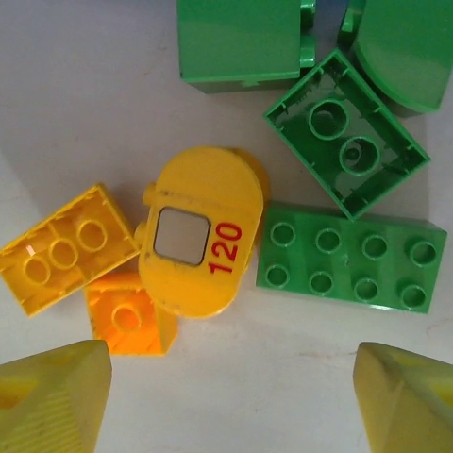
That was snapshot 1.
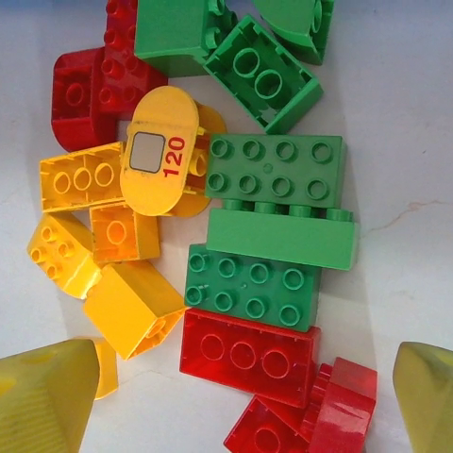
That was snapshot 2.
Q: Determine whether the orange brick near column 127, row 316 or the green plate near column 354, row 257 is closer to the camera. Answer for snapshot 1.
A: The green plate.
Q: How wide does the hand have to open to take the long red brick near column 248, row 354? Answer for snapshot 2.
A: 33 millimeters.
